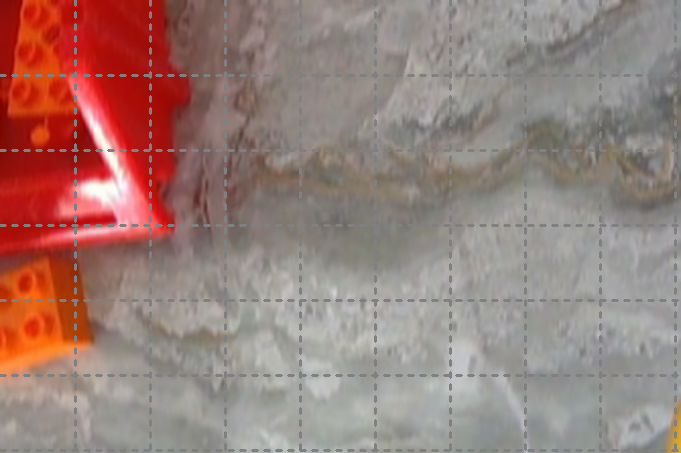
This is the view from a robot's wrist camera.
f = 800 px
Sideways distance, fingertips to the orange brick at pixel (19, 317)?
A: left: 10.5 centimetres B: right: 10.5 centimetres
A

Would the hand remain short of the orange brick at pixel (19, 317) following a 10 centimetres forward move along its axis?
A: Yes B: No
A

